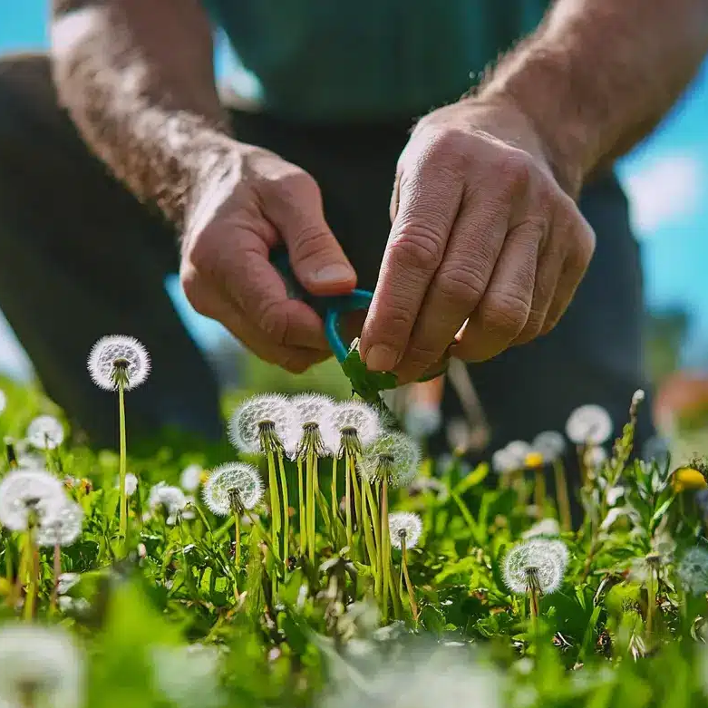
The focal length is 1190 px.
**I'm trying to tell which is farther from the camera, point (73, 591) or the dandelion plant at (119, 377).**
dandelion plant at (119, 377)

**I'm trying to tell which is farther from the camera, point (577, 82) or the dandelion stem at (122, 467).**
point (577, 82)

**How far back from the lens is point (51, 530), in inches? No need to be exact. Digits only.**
23

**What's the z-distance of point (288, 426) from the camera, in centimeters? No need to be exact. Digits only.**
69

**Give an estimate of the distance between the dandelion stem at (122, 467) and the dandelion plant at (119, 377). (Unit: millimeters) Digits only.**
58

